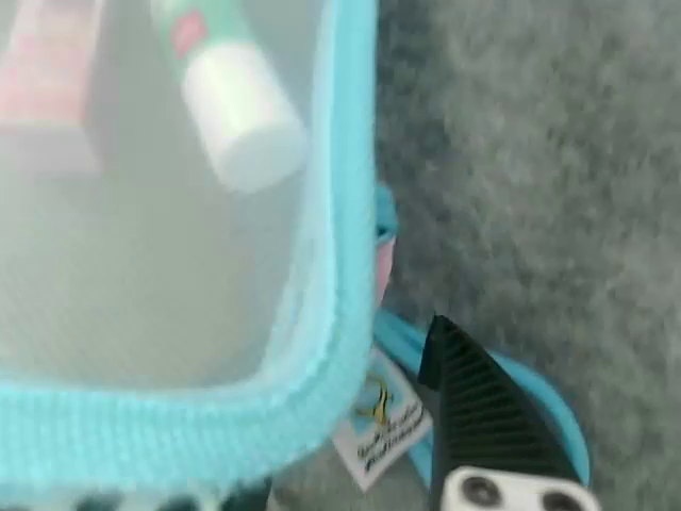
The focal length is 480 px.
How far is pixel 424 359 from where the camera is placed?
14.0cm

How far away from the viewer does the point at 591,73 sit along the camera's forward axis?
163 mm

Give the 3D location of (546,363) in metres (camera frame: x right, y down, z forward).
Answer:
(0.061, 0.034, 0.151)

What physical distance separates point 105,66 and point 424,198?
0.340 feet

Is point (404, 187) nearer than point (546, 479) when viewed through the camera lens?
No

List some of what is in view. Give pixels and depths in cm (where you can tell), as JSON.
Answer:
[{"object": "green-and-white stick", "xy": [229, 118]}, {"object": "small white tag", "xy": [383, 421], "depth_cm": 14.6}]

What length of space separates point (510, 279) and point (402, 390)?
49mm

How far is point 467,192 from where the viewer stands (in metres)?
0.157

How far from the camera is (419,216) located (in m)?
0.155

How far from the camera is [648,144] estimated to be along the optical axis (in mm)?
160

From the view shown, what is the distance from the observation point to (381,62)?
0.161m

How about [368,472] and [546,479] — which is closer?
[546,479]

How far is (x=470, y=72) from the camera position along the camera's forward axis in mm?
161

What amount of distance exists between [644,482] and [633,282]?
2.41 inches

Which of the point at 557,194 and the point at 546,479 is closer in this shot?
the point at 546,479

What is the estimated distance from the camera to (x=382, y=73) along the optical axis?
0.160m

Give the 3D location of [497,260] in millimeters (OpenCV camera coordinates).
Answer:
(47, 1, 154)
